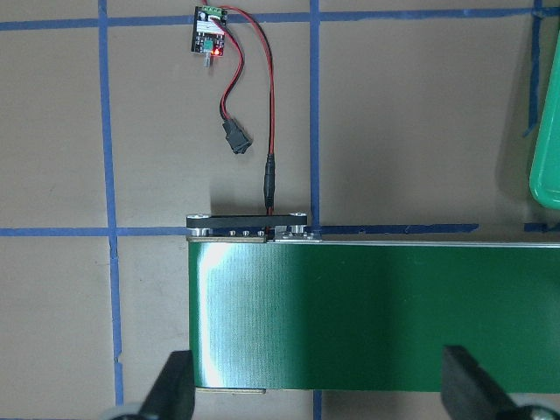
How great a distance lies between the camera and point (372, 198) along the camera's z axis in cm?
46.2

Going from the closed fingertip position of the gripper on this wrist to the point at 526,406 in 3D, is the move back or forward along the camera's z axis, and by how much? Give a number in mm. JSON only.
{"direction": "back", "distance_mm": 54}

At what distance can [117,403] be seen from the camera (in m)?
0.494

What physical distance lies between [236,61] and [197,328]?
29.2cm

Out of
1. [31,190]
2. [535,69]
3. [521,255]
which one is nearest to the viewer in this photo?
[521,255]

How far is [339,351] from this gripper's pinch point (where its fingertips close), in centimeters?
26.1

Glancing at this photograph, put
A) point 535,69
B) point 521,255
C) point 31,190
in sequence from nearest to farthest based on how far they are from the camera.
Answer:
point 521,255 → point 535,69 → point 31,190

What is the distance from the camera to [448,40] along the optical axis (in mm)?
446

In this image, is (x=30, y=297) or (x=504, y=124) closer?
(x=504, y=124)

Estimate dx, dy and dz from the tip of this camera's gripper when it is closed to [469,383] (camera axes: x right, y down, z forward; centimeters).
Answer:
(4.4, -0.5, -3.8)

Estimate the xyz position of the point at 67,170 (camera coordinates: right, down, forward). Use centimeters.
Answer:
(-25.0, -4.8, 47.2)

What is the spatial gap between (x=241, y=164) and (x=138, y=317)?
0.720 feet

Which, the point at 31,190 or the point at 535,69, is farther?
the point at 31,190

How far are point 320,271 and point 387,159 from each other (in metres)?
0.155

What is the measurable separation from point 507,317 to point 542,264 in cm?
6.0

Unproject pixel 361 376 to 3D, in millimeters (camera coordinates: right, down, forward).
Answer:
(79, 164, 404)

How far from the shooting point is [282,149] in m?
0.461

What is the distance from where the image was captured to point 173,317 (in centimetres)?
48.2

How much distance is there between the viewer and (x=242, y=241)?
0.399 meters

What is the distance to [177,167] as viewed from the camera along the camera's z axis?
1.534 ft

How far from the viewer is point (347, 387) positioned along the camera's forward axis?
40.5 cm

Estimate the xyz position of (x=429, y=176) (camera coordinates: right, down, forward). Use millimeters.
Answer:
(166, -40, 459)

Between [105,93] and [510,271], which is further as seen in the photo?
[105,93]

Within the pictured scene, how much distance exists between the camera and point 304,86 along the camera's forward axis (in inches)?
17.91

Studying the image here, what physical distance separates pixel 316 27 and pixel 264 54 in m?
0.064

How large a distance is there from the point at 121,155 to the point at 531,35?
1.567 feet

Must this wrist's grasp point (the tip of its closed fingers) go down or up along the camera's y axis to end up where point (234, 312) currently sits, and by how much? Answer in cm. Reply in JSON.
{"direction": "down", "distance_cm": 4.4}
